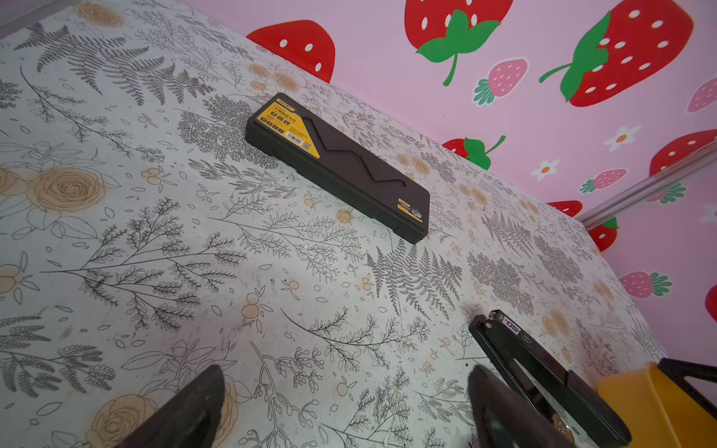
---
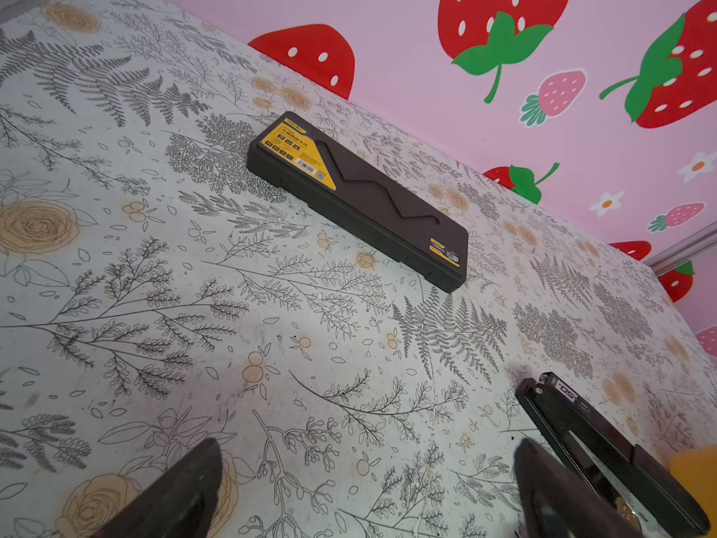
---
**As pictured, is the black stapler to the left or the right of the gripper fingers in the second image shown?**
right

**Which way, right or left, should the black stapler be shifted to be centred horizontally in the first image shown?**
left

